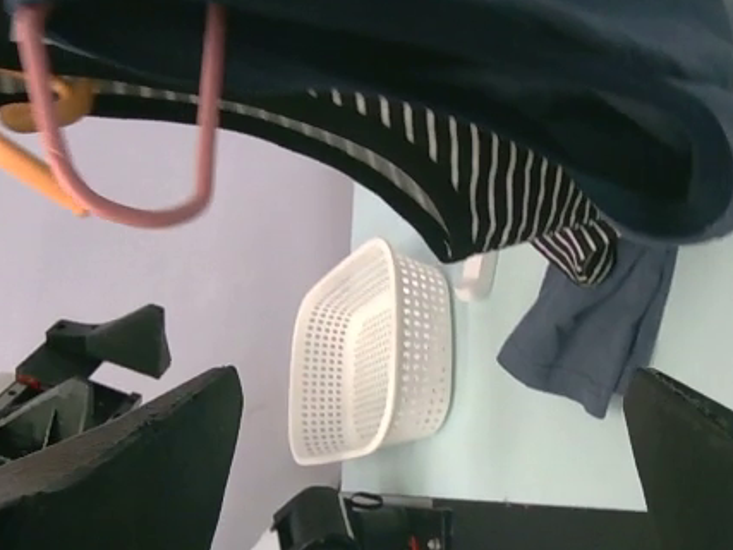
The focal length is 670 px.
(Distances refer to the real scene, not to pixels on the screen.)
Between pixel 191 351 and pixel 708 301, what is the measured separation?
778mm

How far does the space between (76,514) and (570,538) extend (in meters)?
0.499

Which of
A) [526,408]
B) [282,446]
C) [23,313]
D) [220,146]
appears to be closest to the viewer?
[526,408]

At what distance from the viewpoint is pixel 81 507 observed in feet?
0.289

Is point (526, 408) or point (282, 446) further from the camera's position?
point (282, 446)

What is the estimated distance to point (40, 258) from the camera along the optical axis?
38.70 inches

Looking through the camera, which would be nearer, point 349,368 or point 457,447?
point 457,447

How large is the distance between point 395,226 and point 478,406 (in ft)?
1.118

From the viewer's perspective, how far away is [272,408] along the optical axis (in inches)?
41.15

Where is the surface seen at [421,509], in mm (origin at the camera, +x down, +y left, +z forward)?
(255, -60, 717)

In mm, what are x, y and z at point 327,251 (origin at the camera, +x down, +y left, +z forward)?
(-38, 64, 1144)

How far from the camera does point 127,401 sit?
1.925 ft

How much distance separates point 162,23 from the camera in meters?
0.193

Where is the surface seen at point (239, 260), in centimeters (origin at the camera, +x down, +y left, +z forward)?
(-2.2, 19.7, 108.5)

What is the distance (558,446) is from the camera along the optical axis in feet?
1.772

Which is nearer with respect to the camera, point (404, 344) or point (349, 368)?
point (404, 344)

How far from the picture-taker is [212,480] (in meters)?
0.135

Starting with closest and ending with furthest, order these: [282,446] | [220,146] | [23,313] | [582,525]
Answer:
[582,525]
[23,313]
[282,446]
[220,146]

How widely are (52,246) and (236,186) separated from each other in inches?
11.09

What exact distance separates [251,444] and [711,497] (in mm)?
974

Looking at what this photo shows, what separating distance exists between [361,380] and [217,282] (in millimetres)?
286

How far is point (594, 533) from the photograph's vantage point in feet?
1.590

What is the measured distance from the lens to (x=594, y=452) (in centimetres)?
49.9
